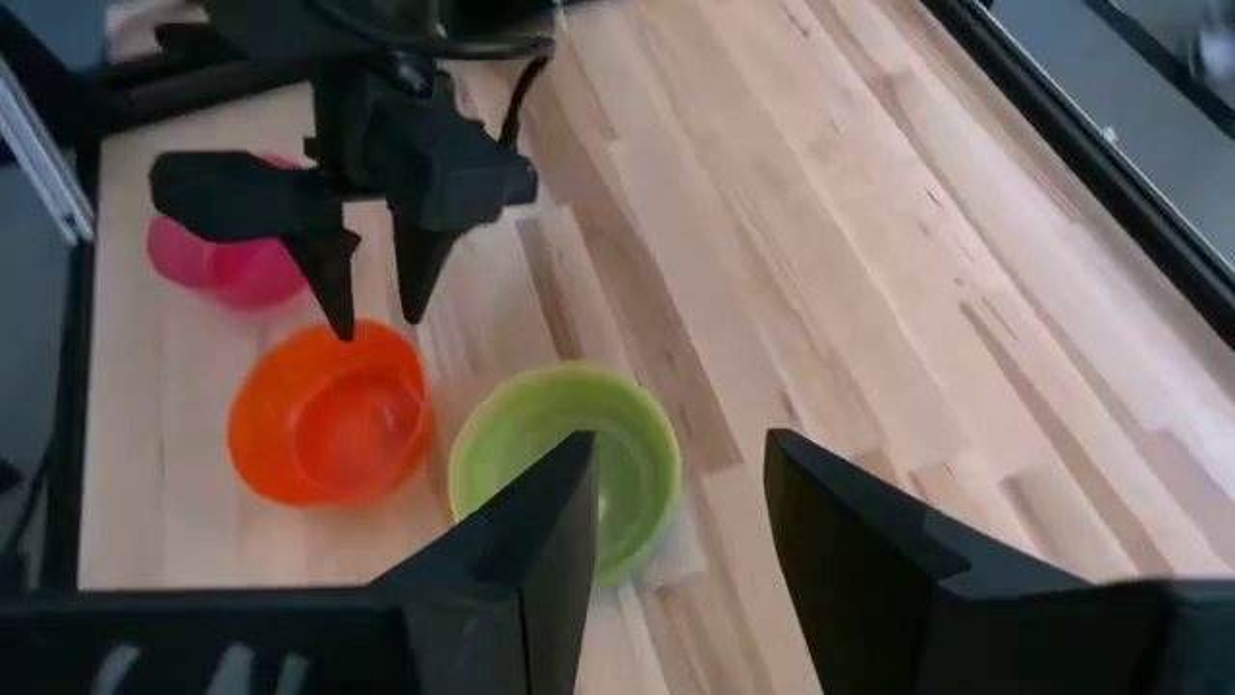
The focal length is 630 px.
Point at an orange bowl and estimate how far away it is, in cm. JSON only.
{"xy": [332, 412], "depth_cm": 41.5}
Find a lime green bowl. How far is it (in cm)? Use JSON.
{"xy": [564, 398], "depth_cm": 36.5}
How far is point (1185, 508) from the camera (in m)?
0.358
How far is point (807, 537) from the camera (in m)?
0.086
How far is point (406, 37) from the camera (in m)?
0.276
